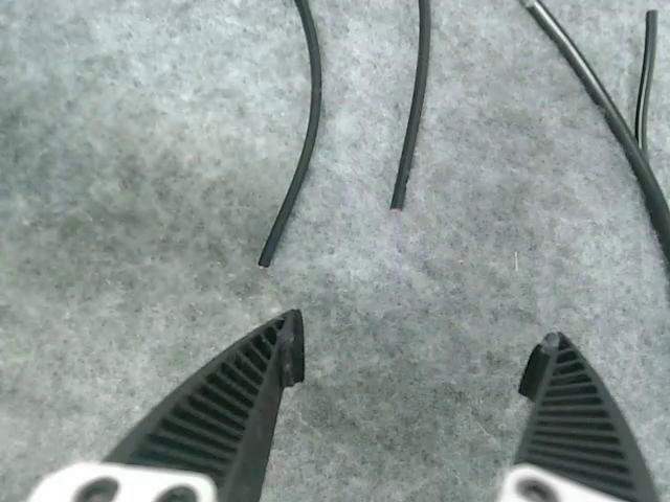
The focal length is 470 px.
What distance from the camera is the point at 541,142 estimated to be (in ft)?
0.570

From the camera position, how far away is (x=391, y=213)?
0.158 metres

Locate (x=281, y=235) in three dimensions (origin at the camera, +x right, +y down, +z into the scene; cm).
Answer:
(-2.0, -0.5, 15.0)

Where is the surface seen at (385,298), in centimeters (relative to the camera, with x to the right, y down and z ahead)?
(1.3, 1.5, 15.4)

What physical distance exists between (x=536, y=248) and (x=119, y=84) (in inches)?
5.82

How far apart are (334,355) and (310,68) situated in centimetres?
9.6

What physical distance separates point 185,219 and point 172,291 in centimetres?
2.2

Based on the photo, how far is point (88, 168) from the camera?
0.465ft

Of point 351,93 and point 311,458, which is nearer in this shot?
point 311,458

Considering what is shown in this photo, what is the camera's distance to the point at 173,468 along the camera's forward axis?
78 millimetres

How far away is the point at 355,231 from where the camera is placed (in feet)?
0.509

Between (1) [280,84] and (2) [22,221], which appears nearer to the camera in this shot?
(2) [22,221]

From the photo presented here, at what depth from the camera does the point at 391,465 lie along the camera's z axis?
14.7 cm

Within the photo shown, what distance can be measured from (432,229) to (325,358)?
0.056 metres

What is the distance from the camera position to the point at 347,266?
0.501ft

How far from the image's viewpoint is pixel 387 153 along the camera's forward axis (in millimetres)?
161

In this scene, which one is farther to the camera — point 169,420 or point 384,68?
point 384,68

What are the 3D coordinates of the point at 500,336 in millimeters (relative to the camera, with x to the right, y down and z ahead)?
(53, 29, 160)

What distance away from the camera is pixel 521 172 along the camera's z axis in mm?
170

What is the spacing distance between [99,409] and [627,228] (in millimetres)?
186

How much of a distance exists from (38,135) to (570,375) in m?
0.158

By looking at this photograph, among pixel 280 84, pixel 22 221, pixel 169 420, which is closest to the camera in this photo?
pixel 169 420

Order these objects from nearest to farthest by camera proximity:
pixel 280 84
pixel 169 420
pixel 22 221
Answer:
pixel 169 420 < pixel 22 221 < pixel 280 84
